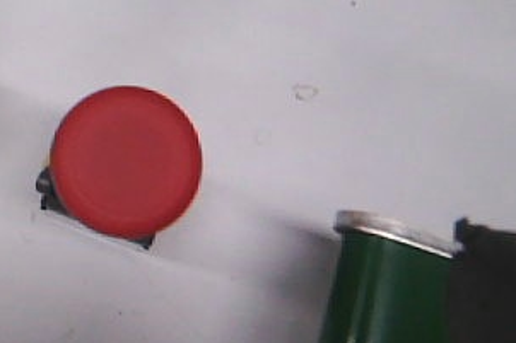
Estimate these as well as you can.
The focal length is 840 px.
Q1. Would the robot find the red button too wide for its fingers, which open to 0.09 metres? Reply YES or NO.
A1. NO.

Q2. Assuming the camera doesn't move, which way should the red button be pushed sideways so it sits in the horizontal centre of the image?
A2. Right.

